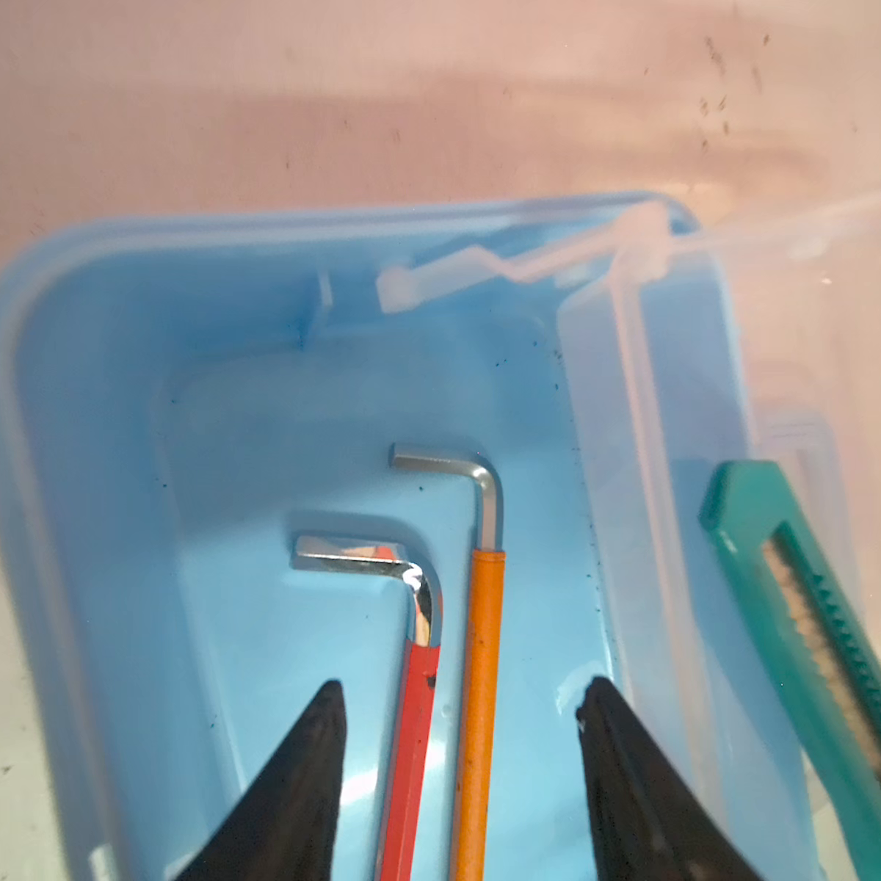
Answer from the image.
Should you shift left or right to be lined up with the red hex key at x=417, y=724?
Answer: left
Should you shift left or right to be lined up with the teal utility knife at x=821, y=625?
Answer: right
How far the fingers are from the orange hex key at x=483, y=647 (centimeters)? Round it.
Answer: 8 centimeters
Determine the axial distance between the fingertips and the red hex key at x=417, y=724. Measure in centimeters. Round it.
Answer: 4 centimeters
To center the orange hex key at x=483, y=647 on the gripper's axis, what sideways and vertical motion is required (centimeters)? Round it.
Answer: right 1 centimeter, down 5 centimeters
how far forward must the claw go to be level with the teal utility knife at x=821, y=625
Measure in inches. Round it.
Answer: 1 inch
